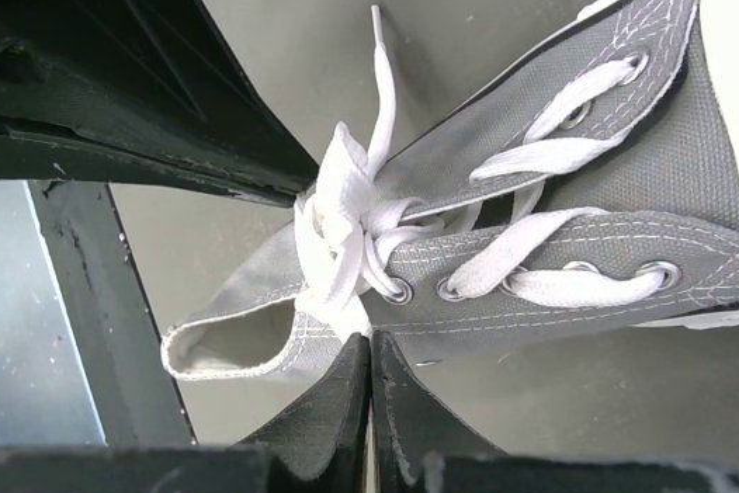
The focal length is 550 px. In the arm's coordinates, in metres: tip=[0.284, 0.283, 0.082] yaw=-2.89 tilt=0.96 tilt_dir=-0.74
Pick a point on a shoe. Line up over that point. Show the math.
Shoe: pixel (635, 177)
Where the gripper would land: (489, 307)
Error right in the picture ≈ 0.059 m
Error up in the picture ≈ 0.045 m
Picture right, in the arm's axes = (cos(yaw), sin(yaw)) = (cos(-2.89), sin(-2.89)) = (-0.969, -0.249)
Picture up, in the arm's axes = (-sin(yaw), cos(yaw)) = (0.249, -0.969)
Move = error right · picture right + error up · picture up = 0.059 · (-0.969, -0.249) + 0.045 · (0.249, -0.969) = (-0.046, -0.058) m
Target = tip + move = (0.284, 0.283) + (-0.046, -0.058) = (0.238, 0.225) m
Distance to move = √((-0.046)² + (-0.058)²) = 0.074 m
Lined up to begin with (within 0.02 m)? 0.074 ≥ 0.02, so no
